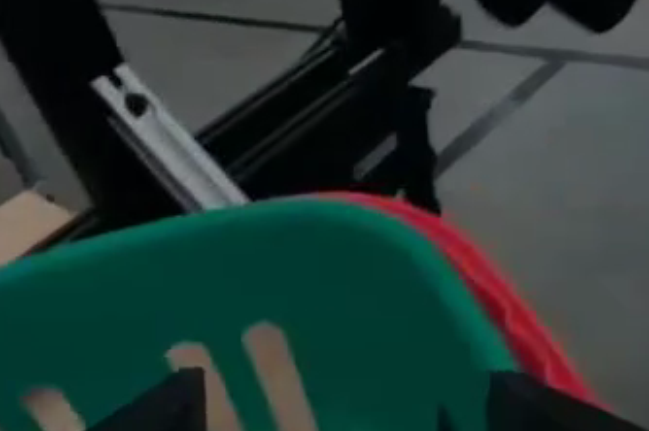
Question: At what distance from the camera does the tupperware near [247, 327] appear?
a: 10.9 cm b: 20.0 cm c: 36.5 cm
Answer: b

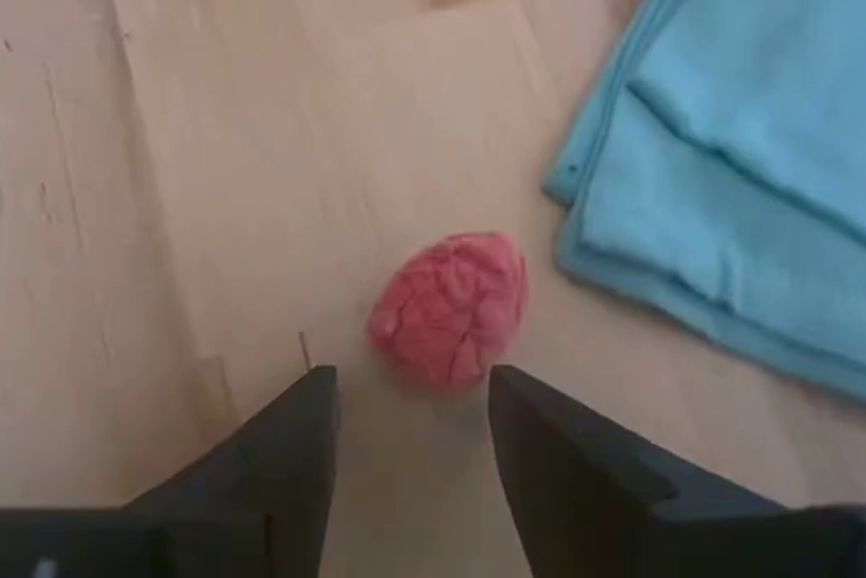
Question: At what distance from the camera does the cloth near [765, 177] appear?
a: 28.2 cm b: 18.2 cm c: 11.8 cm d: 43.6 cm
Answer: c

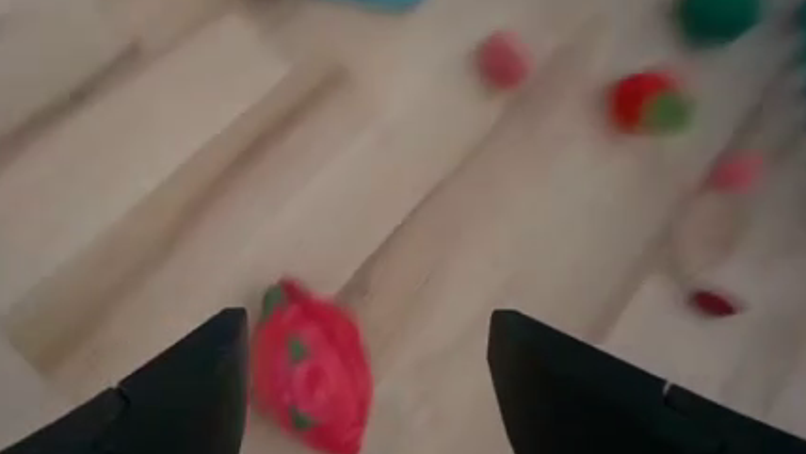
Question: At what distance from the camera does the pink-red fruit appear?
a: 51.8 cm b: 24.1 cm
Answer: b

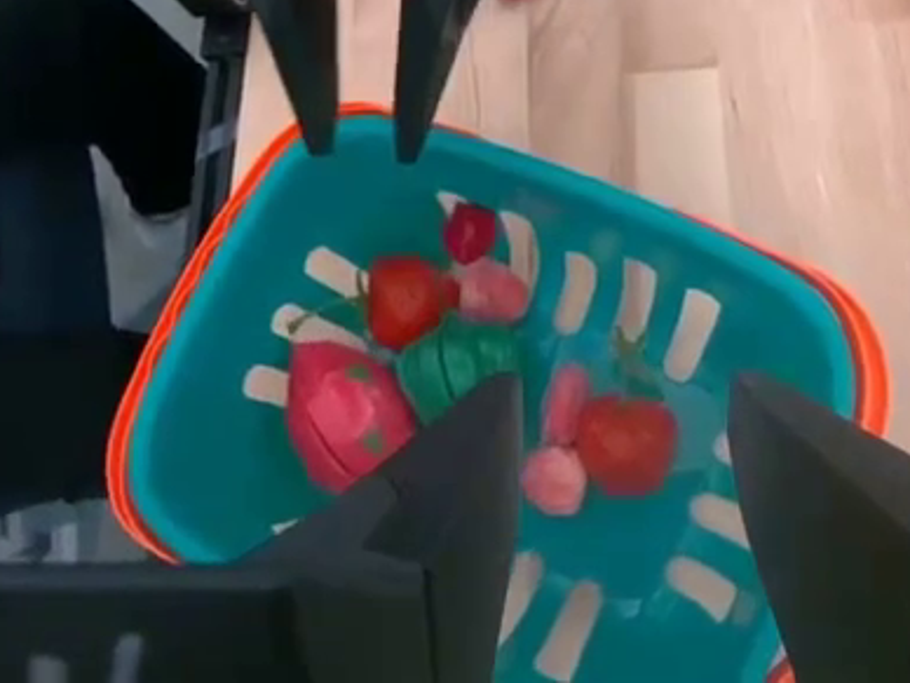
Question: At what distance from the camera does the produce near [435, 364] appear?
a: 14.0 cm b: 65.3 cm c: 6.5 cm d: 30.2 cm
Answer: d

